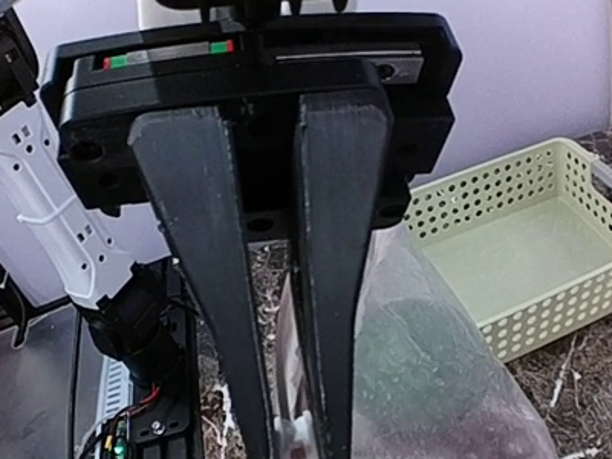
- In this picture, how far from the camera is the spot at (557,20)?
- It's roughly 65.3cm from the lens.
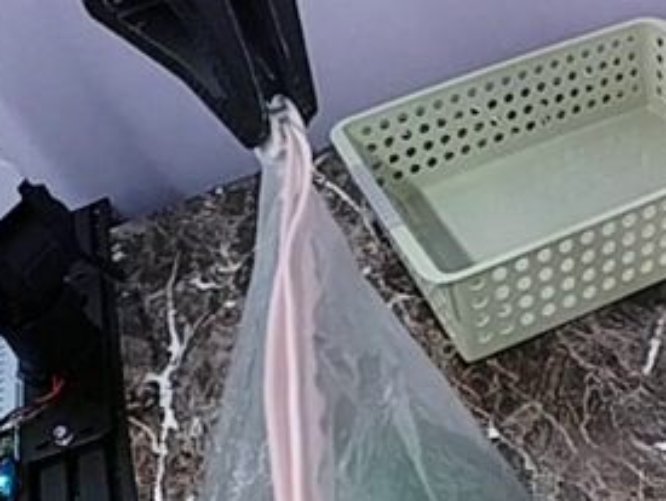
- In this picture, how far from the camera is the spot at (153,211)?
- It's roughly 80.0cm from the lens.
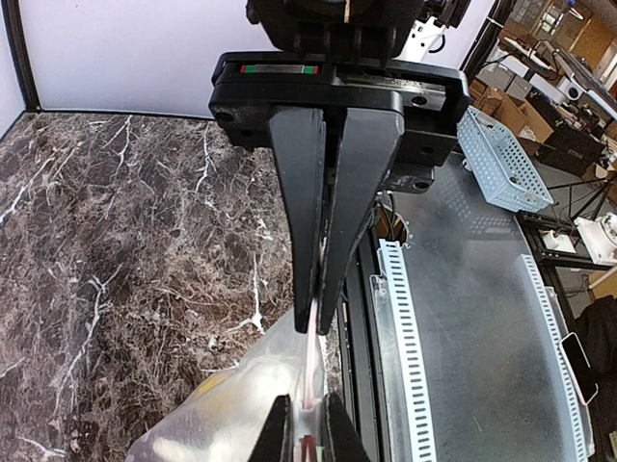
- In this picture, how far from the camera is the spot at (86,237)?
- It's roughly 42.8cm from the lens.
